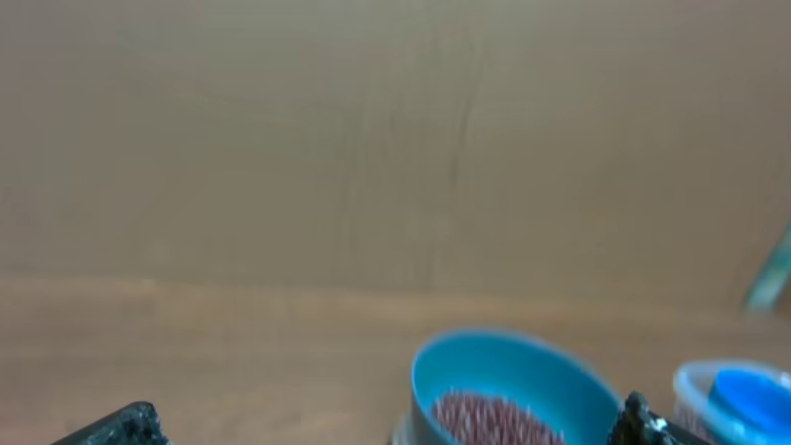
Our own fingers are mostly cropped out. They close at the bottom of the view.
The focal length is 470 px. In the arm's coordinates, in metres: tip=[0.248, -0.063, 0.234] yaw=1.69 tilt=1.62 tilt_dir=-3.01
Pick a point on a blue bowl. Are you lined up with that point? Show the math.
Blue bowl: pixel (489, 362)
Spot straight below the gripper: below the picture
Error right in the picture ≈ 0.122 m
Error up in the picture ≈ 0.287 m
Picture right, in the arm's axes = (cos(yaw), sin(yaw)) = (cos(1.69), sin(1.69)) = (-0.119, 0.993)
Picture up, in the arm's axes = (-sin(yaw), cos(yaw)) = (-0.993, -0.119)
Move = error right × picture right + error up × picture up = 0.122 × (-0.119, 0.993) + 0.287 × (-0.993, -0.119) = (-0.300, 0.087) m
Goal = tip + move = (0.248, -0.063) + (-0.300, 0.087) = (-0.052, 0.024) m
Length of the move = √((-0.300)² + 0.087²) = 0.312 m
Lined up (within 0.02 m)? 0.312 ≥ 0.02, so no
